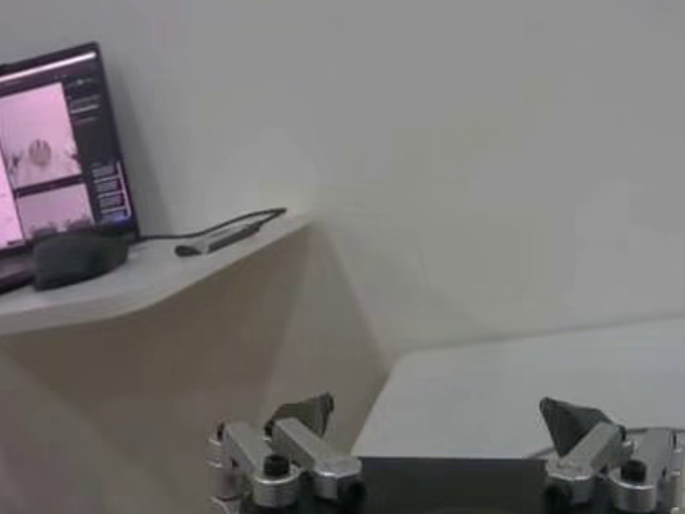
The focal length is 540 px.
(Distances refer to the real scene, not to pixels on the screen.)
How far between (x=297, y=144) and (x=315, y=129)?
0.100 ft

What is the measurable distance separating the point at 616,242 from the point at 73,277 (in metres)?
0.554

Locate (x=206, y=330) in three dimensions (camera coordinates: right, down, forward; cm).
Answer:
(-18.9, 10.5, 80.0)

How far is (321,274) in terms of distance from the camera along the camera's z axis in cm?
72.7

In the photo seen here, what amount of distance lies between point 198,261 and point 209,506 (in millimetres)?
578

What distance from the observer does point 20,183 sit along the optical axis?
77.0 centimetres

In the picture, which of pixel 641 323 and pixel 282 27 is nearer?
pixel 641 323

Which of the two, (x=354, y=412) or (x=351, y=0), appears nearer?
(x=351, y=0)

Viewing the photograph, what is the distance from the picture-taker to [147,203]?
0.782 meters

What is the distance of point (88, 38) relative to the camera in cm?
75.6

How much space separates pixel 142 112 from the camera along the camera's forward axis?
0.754 meters

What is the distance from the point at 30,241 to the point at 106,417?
0.971ft

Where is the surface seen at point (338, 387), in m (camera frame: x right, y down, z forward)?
(-0.003, 0.182, 0.757)

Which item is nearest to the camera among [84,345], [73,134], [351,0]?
[351,0]

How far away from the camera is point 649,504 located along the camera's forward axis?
5.31 inches

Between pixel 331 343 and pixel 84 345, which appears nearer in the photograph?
pixel 331 343

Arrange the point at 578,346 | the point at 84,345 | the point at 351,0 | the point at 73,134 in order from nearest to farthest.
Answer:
1. the point at 578,346
2. the point at 351,0
3. the point at 73,134
4. the point at 84,345

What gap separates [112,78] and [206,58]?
0.138 m

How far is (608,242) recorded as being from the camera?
1.971ft

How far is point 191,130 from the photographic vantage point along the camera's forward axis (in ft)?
2.423

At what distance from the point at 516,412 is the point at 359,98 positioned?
40.3 centimetres

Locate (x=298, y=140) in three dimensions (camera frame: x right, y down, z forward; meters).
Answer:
(-0.051, -0.144, 0.697)

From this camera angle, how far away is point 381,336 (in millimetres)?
720
